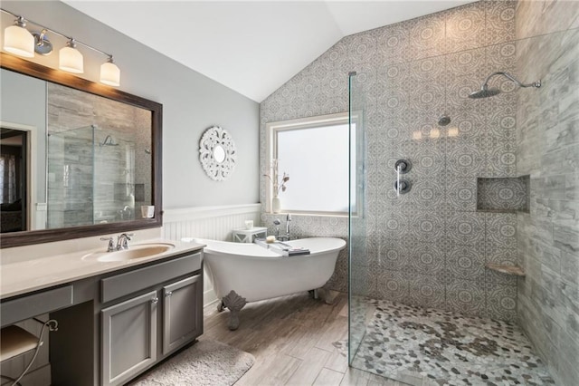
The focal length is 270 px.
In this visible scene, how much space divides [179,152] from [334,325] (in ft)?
7.12

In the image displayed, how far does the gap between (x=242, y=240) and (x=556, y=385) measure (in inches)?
108

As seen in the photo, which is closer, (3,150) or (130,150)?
(3,150)

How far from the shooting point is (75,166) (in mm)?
1826

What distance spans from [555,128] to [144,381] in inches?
120

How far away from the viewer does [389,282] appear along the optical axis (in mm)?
2873

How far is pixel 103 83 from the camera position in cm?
195

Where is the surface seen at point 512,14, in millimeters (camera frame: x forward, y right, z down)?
(2451, 2048, -1641)

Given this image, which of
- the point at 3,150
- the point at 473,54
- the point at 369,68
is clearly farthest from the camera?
the point at 369,68

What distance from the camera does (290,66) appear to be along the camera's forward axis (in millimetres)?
3260

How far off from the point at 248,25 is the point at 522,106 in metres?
2.44

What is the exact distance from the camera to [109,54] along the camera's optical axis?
1.97 meters

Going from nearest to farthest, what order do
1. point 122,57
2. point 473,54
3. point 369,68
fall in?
1. point 122,57
2. point 473,54
3. point 369,68

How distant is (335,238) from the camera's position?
3146mm

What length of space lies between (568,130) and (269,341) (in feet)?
8.05

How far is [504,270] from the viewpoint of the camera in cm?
227

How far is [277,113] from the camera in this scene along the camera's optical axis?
3.60 metres

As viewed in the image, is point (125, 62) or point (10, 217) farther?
point (125, 62)

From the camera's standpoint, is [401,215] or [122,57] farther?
[401,215]

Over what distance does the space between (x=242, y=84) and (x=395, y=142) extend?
1879 millimetres

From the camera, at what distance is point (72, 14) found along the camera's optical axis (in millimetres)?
1792

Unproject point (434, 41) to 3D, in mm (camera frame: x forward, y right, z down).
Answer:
(2758, 1501, -1566)

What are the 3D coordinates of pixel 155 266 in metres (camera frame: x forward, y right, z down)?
(1.75, -0.88, 0.48)
